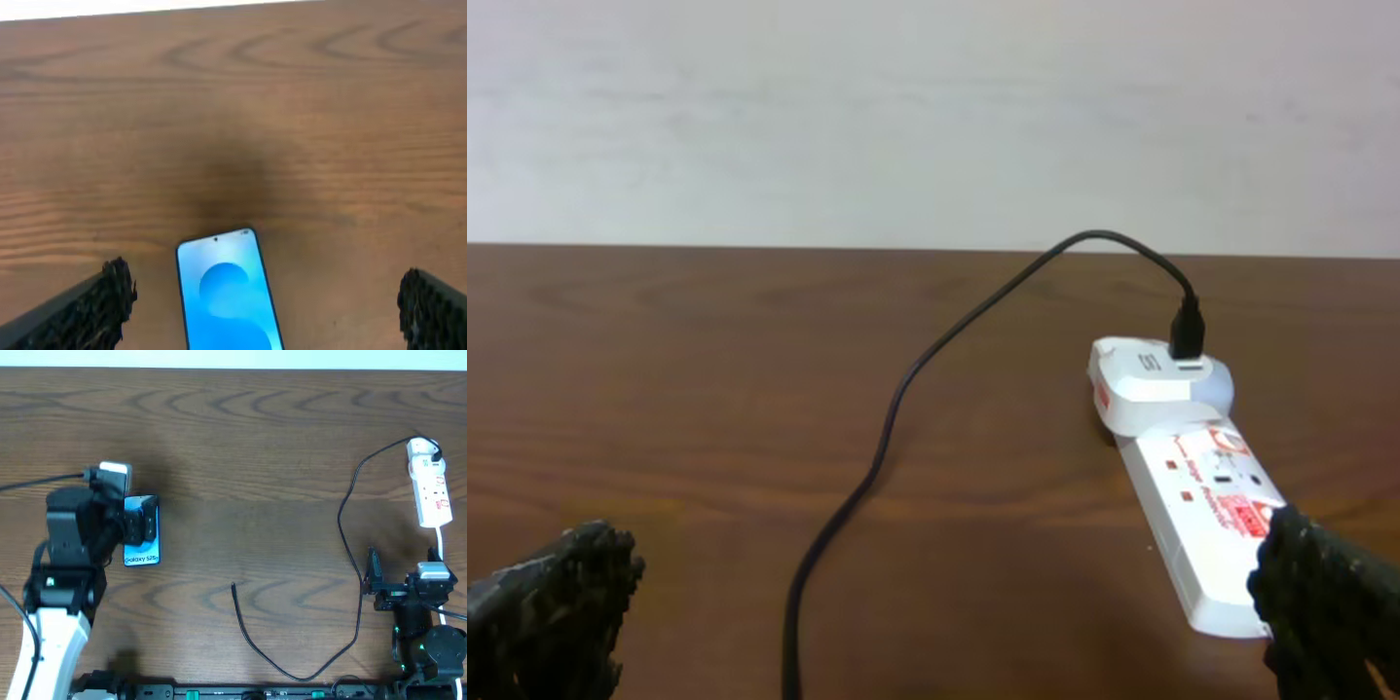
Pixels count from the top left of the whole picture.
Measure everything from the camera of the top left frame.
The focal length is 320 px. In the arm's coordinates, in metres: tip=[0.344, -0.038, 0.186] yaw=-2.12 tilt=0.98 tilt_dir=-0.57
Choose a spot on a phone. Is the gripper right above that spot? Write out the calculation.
Phone: at (228, 290)
Spot straight below the gripper: (254, 329)
Error right in the image ≈ -0.024 m
Error up in the image ≈ 0.029 m
Image right, in the arm's axes = (cos(yaw), sin(yaw)) = (cos(-2.12), sin(-2.12)) = (-0.522, -0.853)
Image up, in the arm's axes = (-sin(yaw), cos(yaw)) = (0.853, -0.522)
Move = error right × image right + error up × image up = -0.024 × (-0.522, -0.853) + 0.029 × (0.853, -0.522) = (0.037, 0.005) m
Goal = tip + move = (0.344, -0.038) + (0.037, 0.005) = (0.381, -0.033) m
Length of the move = √(0.037² + 0.005²) = 0.037 m
Lined up (within 0.02 m)? 0.037 ≥ 0.02, so no
